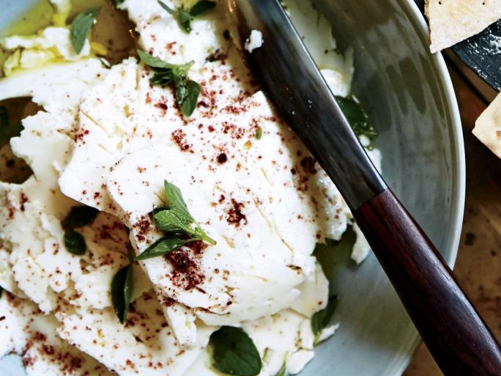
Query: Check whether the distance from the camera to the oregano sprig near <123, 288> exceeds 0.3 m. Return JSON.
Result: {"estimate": true}
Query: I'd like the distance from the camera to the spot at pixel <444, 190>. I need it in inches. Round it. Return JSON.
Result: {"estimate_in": 17}
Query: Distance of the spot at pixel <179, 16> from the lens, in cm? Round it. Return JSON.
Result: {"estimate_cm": 44}
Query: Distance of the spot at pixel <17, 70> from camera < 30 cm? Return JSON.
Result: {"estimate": false}
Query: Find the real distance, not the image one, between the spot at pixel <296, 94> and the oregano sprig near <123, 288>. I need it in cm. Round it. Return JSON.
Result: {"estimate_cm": 10}
